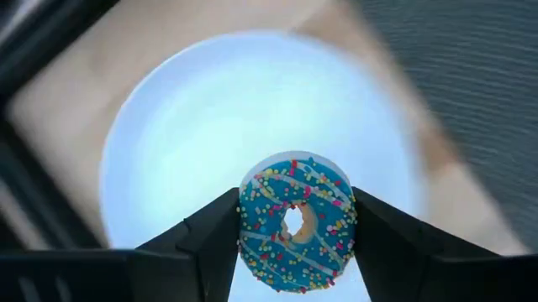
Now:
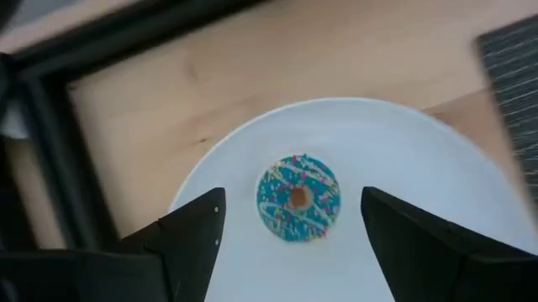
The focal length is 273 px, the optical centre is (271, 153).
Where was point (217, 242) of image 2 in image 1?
on the gripper
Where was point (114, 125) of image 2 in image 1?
[51, 125]
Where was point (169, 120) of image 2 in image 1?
[93, 107]
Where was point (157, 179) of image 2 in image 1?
[98, 159]
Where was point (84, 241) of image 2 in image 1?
[50, 224]
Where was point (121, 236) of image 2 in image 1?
[83, 215]
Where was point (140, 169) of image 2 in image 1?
[83, 155]
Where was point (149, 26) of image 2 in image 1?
[49, 31]
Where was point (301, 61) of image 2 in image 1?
[184, 23]
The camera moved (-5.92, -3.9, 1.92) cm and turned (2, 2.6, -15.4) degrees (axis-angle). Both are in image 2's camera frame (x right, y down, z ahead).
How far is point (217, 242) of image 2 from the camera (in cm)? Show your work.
Match in image 1: it moves with the camera, so can't triangulate
Depth: about 9.5 cm
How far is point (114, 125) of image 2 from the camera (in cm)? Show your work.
Match in image 1: (51, 125)
Lens distortion: small
With the camera's turn undone = (51, 125) rotated by (-2, -2.6, 15.4) degrees = (46, 73)
Disparity in x = 46 - 114 = -68 px
Pixels from centre = 46 - 271 = -225 px
Depth = (focal length * move right - pixels from centre * move ahead) / disparity = (273 * (-5.92) - (-225) * 1.92) / (-68) = (-1616.16 - (-432)) / (-68) = -1184.16 / (-68) = 17.4 cm
